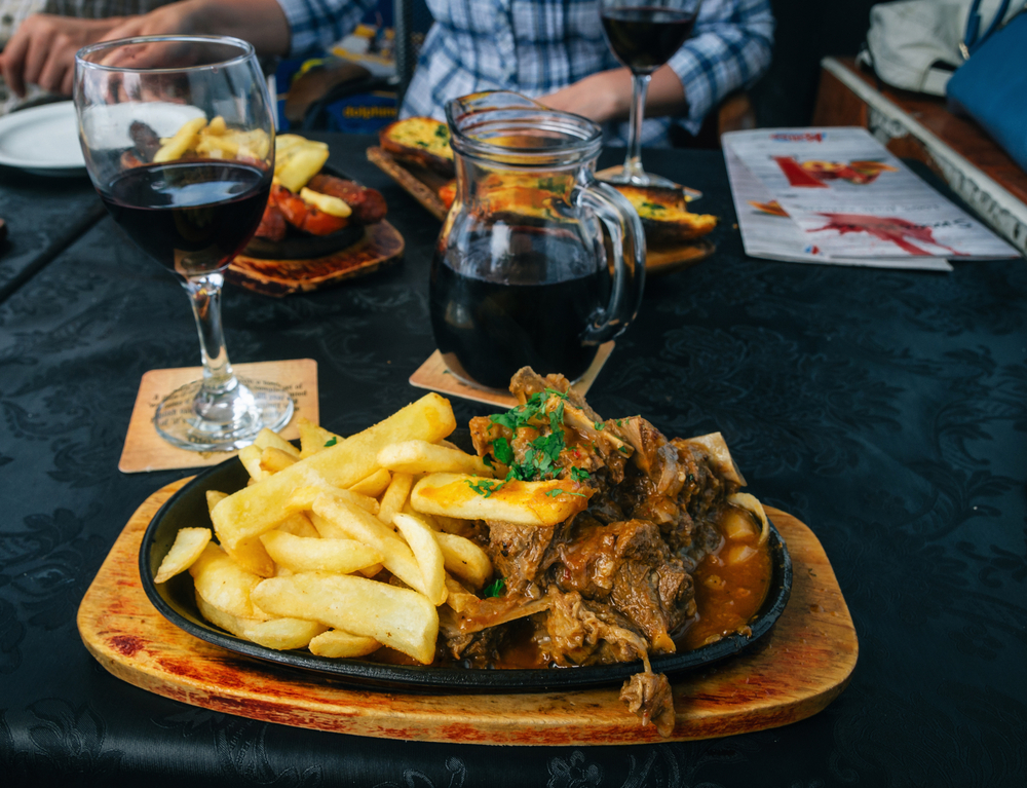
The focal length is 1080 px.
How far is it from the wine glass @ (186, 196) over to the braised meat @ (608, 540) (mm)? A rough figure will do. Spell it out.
two hundred fifty-four millimetres
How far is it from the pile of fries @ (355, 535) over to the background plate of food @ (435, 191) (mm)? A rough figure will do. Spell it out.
four hundred fifty-nine millimetres
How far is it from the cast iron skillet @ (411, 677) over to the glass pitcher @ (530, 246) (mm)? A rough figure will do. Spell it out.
two hundred forty-two millimetres
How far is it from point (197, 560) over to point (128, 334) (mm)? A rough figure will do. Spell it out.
two hundred seventy-four millimetres
